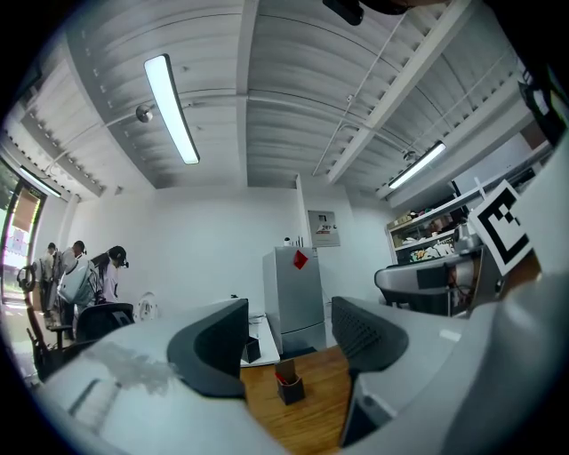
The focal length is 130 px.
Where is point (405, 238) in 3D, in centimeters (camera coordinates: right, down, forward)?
(237.1, 17.4, 216.6)

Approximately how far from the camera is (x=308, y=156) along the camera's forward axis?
1822 mm

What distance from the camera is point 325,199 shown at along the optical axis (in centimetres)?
206.5

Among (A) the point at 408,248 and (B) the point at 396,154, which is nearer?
(B) the point at 396,154

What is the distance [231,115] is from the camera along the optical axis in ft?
3.663

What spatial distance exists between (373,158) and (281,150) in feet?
4.958

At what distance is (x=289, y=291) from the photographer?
1.174 metres

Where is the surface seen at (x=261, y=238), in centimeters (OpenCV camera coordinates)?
(-35.3, 12.1, 182.8)

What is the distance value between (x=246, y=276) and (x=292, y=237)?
0.825 meters

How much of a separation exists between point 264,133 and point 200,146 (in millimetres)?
856

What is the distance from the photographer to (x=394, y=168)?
2.001 metres

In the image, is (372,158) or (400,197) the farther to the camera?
(400,197)

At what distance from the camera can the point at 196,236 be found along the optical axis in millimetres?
1626

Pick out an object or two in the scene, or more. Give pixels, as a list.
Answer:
- pen holder [287, 384]

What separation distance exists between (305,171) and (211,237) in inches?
69.80

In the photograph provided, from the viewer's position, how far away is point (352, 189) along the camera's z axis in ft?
8.465

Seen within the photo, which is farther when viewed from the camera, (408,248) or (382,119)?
(408,248)

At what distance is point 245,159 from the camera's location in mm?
1547
